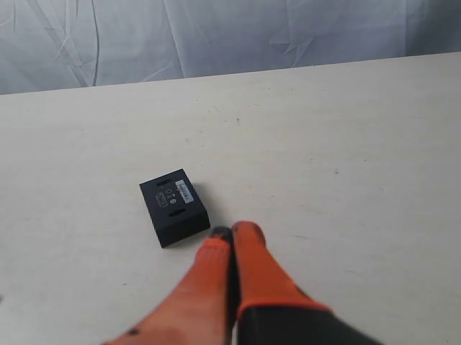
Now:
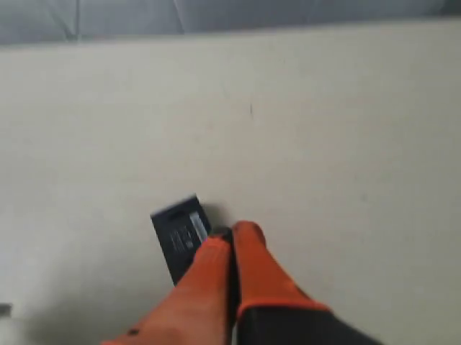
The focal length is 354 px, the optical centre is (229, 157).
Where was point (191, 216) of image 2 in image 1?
[177, 182]
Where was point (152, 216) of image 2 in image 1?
[140, 184]
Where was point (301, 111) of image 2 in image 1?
[283, 118]
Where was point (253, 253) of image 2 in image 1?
on the gripper
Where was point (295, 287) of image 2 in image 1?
on the gripper
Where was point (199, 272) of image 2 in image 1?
on the gripper
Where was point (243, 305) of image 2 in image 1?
on the gripper
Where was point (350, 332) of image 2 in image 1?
on the gripper
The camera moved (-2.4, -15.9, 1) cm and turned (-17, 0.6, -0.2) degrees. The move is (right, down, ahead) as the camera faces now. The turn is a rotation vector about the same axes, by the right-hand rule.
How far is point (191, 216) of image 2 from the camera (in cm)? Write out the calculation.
In image 1: (177, 182)
Lens distortion: small
Corrected for the turn = (177, 182) rotated by (17, -0.6, 0.2) degrees = (172, 75)
Parallax in y = 75 - 216 = -141 px
Pixels from centre = 75 - 157 = -82 px
Depth = (focal length × move down - pixels from centre × move ahead) / parallax = (354 × (-15.9) - (-82) × 1) / (-141) = (-5628.6 - (-82)) / (-141) = -5546.6 / (-141) = 39.3 cm
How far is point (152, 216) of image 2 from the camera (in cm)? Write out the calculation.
In image 1: (140, 184)
Lens distortion: small
Corrected for the turn = (140, 184) rotated by (17, -0.6, 0.2) degrees = (134, 77)
Parallax in y = 77 - 216 = -139 px
Pixels from centre = 77 - 157 = -80 px
Depth = (focal length × move down - pixels from centre × move ahead) / parallax = (354 × (-15.9) - (-80) × 1) / (-139) = (-5628.6 - (-80)) / (-139) = -5548.6 / (-139) = 39.9 cm
